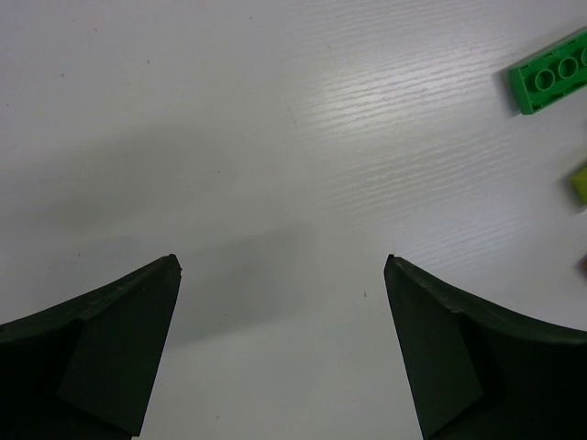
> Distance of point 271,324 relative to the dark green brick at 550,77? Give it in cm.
From the dark green brick at 550,77 to point 271,324 it is 24.5 centimetres.
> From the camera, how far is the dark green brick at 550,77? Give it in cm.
The dark green brick at 550,77 lies at roughly 22.6 centimetres from the camera.
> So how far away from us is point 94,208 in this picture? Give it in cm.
The picture puts point 94,208 at a depth of 22.8 centimetres.
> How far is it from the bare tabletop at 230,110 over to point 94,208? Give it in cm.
The 3D distance between the bare tabletop at 230,110 and point 94,208 comes to 10.7 centimetres.
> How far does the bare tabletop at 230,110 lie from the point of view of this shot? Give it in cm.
Measured from the camera, the bare tabletop at 230,110 is 22.2 centimetres away.
